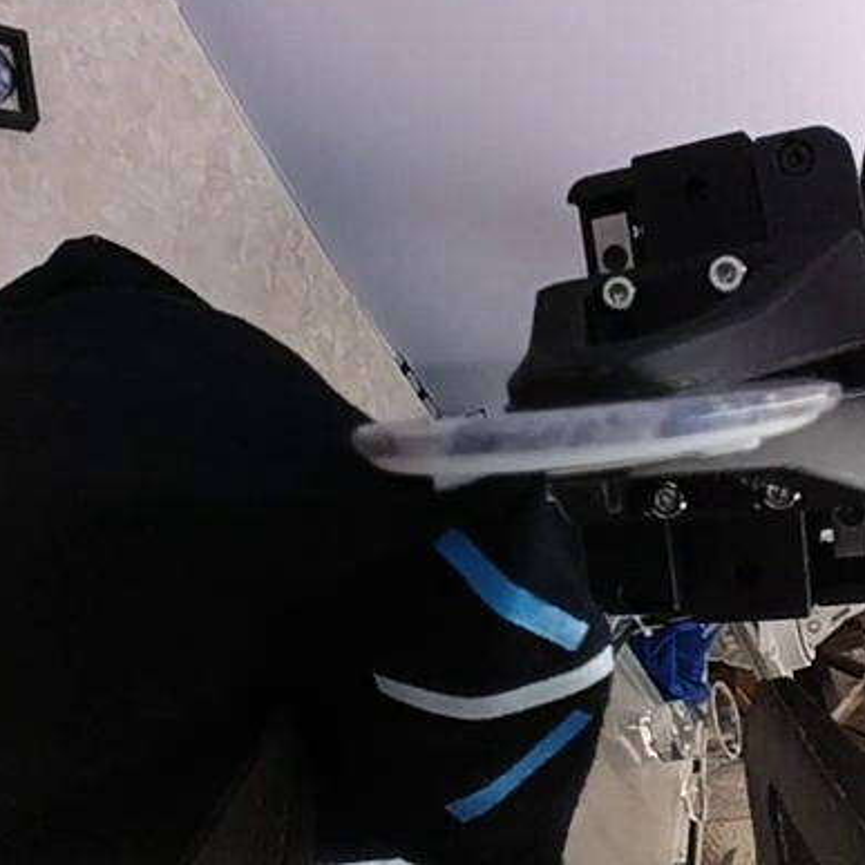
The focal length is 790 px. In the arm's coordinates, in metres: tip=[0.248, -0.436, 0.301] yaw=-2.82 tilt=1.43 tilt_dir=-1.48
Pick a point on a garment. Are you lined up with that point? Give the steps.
Garment: pixel (235, 568)
Going straight down, the gripper lands at: (517, 728)
Error right in the picture: about -0.032 m
Error up in the picture: about 0.014 m
Picture right, in the arm's axes = (cos(yaw), sin(yaw)) = (cos(-2.82), sin(-2.82)) = (-0.949, -0.316)
Picture up, in the arm's axes = (-sin(yaw), cos(yaw)) = (0.316, -0.949)
Move = error right * picture right + error up * picture up = -0.032 * (-0.949, -0.316) + 0.014 * (0.316, -0.949) = (0.035, -0.003) m
New position = tip + move = (0.248, -0.436) + (0.035, -0.003) = (0.283, -0.439) m
Length of the move = sqrt(0.035^2 + (-0.003)^2) = 0.035 m
Lined up (within 0.02 m)? 0.035 >= 0.02, so no
